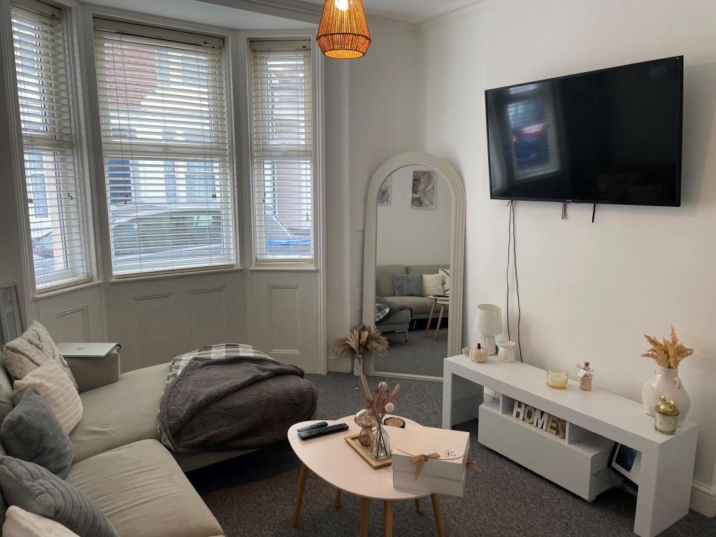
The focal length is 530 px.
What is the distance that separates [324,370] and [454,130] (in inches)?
82.8

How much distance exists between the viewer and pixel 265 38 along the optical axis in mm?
3998

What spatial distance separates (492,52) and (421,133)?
3.56 feet

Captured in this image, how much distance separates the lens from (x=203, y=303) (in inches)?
162

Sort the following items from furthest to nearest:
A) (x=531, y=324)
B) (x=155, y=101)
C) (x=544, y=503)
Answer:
(x=155, y=101), (x=531, y=324), (x=544, y=503)

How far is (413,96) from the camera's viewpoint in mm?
4273

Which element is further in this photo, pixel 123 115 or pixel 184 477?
pixel 123 115

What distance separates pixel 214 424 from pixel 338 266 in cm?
189

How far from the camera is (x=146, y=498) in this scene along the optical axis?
194cm

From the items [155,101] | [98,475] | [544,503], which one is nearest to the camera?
[98,475]

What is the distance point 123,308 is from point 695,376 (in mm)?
3488

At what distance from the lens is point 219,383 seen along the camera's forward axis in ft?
9.07

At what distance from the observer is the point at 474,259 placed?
3.94m

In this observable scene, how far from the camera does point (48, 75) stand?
3.29m

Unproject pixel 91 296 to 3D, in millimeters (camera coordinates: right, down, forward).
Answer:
(-1788, 186, 3590)

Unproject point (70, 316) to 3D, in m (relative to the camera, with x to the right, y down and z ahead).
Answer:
(-1.84, 0.31, 3.42)

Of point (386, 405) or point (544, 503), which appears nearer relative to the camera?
point (386, 405)

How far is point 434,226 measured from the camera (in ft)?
13.1

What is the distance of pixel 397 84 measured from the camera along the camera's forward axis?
4.19 metres

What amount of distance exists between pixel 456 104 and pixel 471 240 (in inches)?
40.1

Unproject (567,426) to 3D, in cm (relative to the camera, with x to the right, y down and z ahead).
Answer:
(102, 77, 261)

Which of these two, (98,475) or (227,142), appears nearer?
(98,475)

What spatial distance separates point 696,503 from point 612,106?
1.90m
